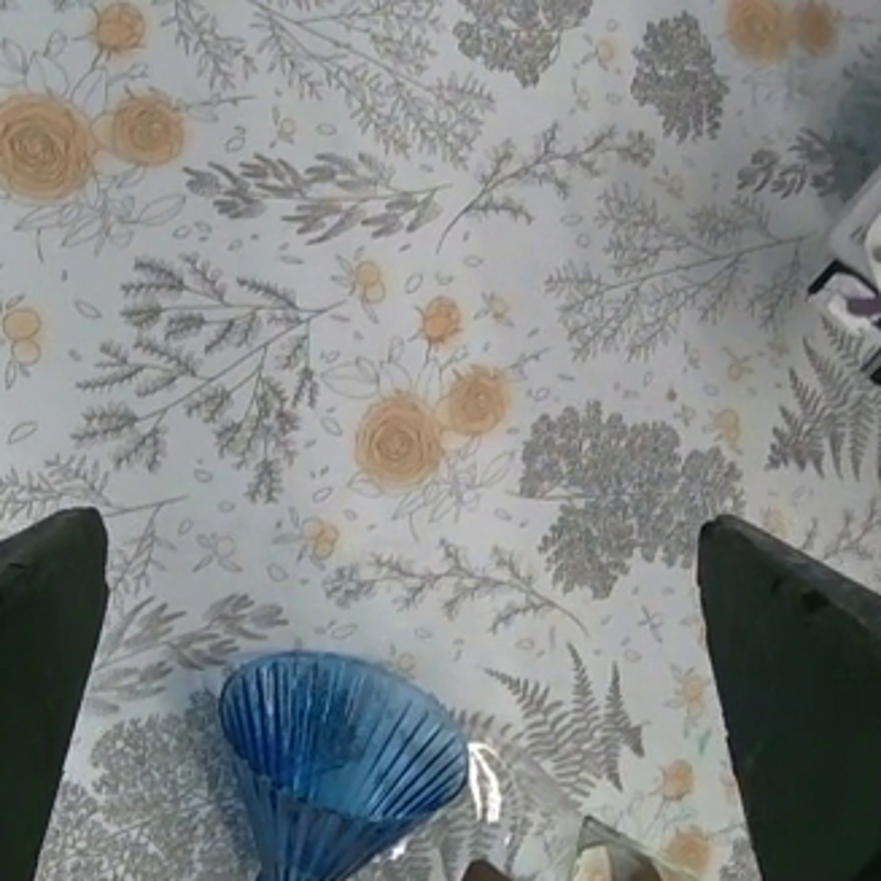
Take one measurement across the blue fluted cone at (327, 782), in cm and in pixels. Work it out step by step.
Real span ~ 8.6 cm
Endpoints: (241, 800), (471, 754)
Span in the image = sqrt((471 - 241)**2 + (800 - 754)**2) = 235 px
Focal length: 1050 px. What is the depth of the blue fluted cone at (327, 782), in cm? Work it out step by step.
Distance from the camera = focal length * real span / span in the image = 1050 * 8.6 / 235 = 38.4 cm
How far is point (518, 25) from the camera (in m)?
0.472
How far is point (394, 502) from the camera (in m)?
0.444
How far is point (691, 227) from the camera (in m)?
0.512
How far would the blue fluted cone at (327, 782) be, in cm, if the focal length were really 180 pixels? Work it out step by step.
Distance from the camera = focal length * real span / span in the image = 180 * 8.6 / 235 = 6.6 cm
